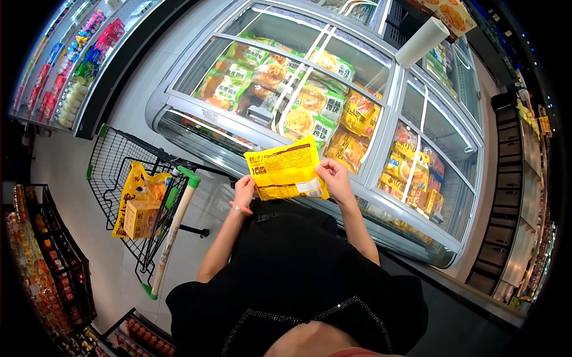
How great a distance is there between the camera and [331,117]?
0.790 m

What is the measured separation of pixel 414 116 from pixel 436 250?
2.859 ft

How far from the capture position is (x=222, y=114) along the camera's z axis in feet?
1.739

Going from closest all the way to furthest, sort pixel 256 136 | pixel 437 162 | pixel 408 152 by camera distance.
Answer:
pixel 256 136
pixel 408 152
pixel 437 162

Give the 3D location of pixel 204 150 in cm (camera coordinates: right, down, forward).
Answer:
(-32.2, -11.5, 70.7)

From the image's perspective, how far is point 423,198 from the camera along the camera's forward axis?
922mm

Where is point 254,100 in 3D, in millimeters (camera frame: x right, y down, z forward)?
(-156, -424, 923)

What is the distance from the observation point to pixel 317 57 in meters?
0.682

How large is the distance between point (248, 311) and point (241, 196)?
328 millimetres

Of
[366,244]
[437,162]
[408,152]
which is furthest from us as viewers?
[437,162]

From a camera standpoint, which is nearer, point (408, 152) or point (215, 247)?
point (215, 247)

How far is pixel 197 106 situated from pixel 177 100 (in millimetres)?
89

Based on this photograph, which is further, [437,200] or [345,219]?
[437,200]

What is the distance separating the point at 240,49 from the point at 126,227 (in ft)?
3.266

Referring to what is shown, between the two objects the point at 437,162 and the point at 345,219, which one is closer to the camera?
the point at 345,219

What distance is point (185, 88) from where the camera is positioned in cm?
74.1

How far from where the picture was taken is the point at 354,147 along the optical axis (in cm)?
97.8

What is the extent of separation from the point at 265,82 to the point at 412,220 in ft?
2.867

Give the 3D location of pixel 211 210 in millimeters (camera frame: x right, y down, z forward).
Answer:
(-577, 256, 1382)

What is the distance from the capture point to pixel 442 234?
1.887 feet

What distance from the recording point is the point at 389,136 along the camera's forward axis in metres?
0.562

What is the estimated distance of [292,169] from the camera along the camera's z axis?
1.426 ft

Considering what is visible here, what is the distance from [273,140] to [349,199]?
275 mm
